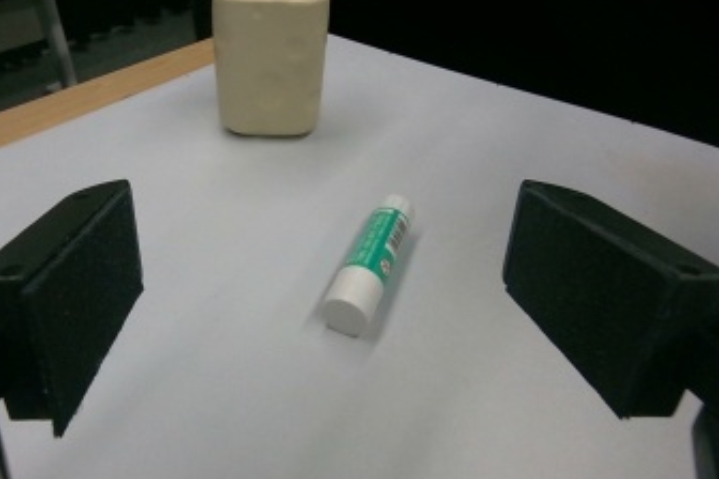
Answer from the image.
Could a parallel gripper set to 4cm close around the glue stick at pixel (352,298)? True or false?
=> True.
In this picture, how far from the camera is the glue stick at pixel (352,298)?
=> 226mm.
